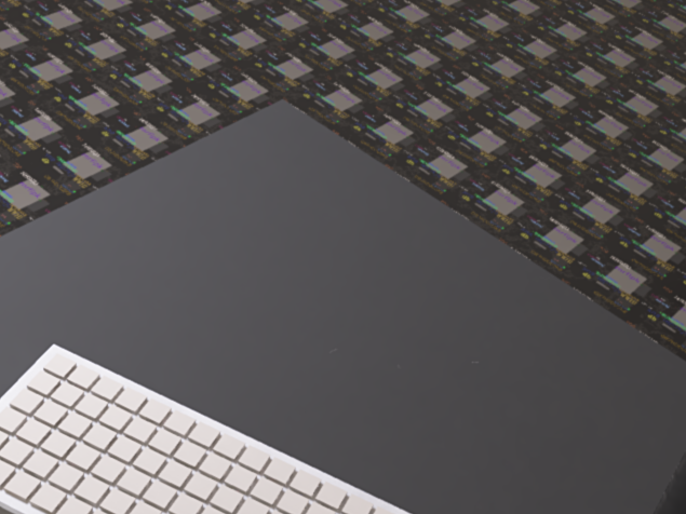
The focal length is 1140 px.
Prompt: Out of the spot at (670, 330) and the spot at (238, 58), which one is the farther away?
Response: The spot at (238, 58).

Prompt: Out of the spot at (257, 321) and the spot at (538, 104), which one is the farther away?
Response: The spot at (538, 104).

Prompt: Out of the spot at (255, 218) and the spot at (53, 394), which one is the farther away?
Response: The spot at (255, 218).

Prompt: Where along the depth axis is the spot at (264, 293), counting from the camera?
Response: 90.2cm.

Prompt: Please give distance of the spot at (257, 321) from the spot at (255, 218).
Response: 12.2cm.

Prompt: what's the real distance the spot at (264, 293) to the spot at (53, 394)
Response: 19.8cm.

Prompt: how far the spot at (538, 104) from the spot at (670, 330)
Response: 76.8cm.

